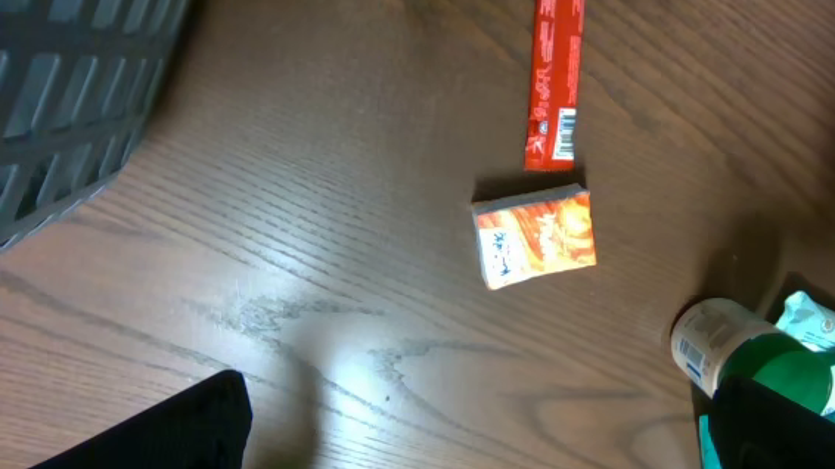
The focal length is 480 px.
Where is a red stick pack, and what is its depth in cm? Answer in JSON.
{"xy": [552, 73], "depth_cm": 29.3}
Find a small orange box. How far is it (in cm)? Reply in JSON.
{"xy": [533, 227], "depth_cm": 29.5}
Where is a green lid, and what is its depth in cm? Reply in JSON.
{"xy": [772, 357], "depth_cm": 29.2}
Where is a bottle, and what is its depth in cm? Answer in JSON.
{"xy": [726, 342], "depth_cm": 31.9}
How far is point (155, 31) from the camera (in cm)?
22.1
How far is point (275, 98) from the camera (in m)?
0.279
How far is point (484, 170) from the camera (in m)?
0.312
